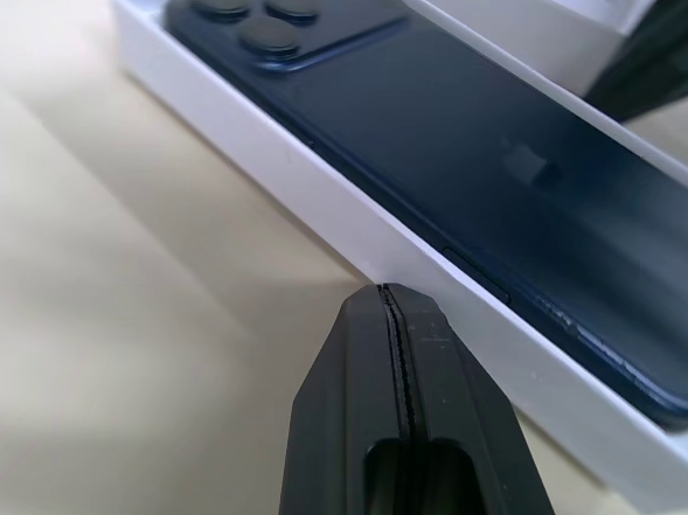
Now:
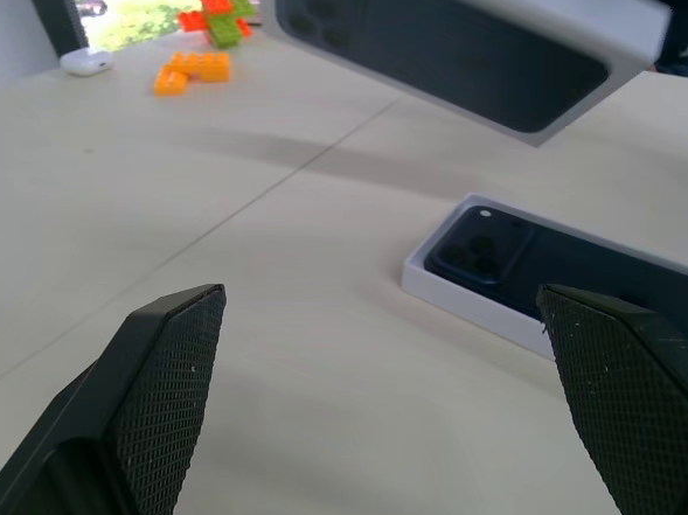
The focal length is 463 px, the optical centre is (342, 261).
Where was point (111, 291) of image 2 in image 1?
out of view
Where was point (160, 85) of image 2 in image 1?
out of view
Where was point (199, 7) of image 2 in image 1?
out of view
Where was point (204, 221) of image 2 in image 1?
out of view
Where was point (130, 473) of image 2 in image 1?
on the gripper
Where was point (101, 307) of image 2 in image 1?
out of view
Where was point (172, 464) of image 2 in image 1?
on the gripper
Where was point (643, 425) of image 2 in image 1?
on the gripper
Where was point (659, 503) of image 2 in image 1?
on the gripper
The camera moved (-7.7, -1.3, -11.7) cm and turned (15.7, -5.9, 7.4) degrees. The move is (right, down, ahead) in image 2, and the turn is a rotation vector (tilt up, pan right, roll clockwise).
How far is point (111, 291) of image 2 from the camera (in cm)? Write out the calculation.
In image 1: out of view, so can't triangulate
Depth by eye ≈ 25.6 cm
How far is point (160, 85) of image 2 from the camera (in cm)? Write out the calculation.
In image 1: out of view, so can't triangulate
Depth by eye ≈ 46.4 cm
